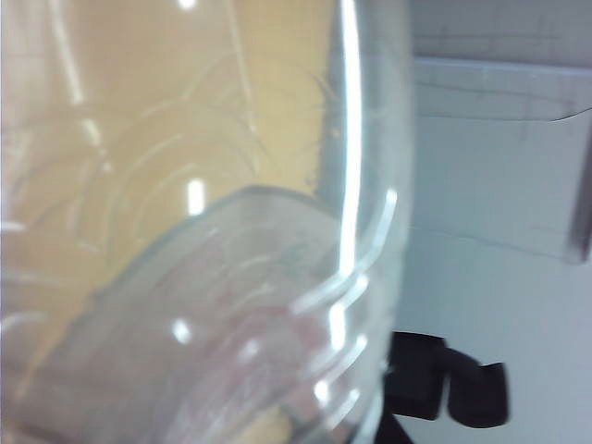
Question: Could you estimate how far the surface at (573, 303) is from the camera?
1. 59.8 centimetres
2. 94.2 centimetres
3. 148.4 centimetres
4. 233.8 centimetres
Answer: 3

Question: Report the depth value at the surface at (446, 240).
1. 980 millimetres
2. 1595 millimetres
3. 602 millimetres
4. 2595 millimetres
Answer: 2

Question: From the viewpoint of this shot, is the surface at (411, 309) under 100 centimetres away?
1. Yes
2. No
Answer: 2

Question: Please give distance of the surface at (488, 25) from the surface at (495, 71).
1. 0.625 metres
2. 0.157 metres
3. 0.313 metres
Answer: 2

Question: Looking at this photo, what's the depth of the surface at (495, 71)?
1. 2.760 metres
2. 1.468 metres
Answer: 2

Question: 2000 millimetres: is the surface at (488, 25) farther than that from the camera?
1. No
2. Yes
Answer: 1

